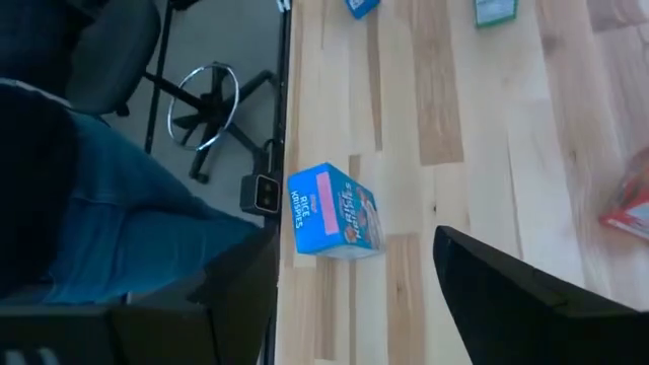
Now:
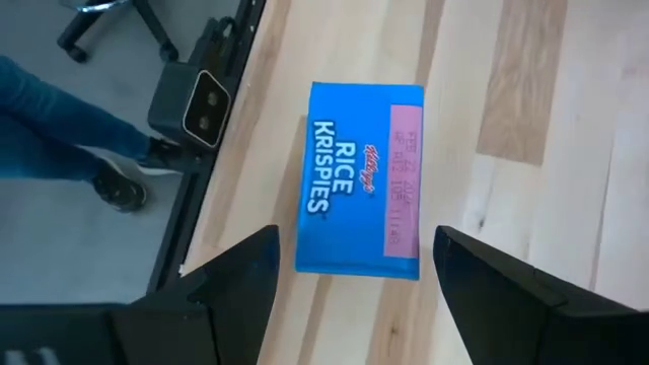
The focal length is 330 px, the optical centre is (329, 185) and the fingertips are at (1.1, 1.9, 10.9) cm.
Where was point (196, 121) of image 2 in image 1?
[262, 201]
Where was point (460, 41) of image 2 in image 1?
[394, 103]
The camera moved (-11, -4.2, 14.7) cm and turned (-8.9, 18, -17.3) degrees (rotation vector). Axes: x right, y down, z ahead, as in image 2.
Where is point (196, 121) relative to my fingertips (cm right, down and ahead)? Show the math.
Match in image 1: (262, 201)
Lens distortion: small
With the camera's turn undone = (262, 201) rotated by (8.9, -18, 17.3) degrees = (149, 108)
Disparity in x = 149 - 196 = -47 px
Pixels from centre = 149 - 329 = -180 px
Depth = (focal length * move right - pixels from centre * move ahead) / disparity = (330 * (-11) - (-180) * 14.7) / (-47) = (-3630 - (-2646)) / (-47) = -984 / (-47) = 20.9 cm
Right of the camera = (x - centre x) * depth / focal length = (196 - 329) * 20.9 / 330 = -8.4 cm
Down from the camera = (y - centre y) * depth / focal length = (121 - 185) * 20.9 / 330 = -4.1 cm
Offset = (right, down, depth) - fingertips = (-8.4, -4.1, 20.9) - (1.1, 1.9, 10.9) = (-9.5, -6.0, 10.0) cm
Between the fingers? no
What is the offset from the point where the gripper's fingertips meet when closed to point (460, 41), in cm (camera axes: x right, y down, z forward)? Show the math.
Match in image 1: (394, 103)
Lens distortion: small
With the camera's turn undone = (394, 103) rotated by (8.9, -18, 17.3) degrees = (321, 57)
Disparity in x = 321 - 460 = -139 px
Pixels from centre = 321 - 329 = -8 px
Depth = (focal length * move right - pixels from centre * move ahead) / disparity = (330 * (-11) - (-8) * 14.7) / (-139) = (-3630 - (-117.6)) / (-139) = -3512.4 / (-139) = 25.3 cm
Right of the camera ≈ 10.2 cm
Down from the camera ≈ -11.2 cm
Offset = (right, down, depth) - fingertips = (10.2, -11.2, 25.3) - (1.1, 1.9, 10.9) = (9.1, -13.1, 14.4) cm
Between the fingers? no
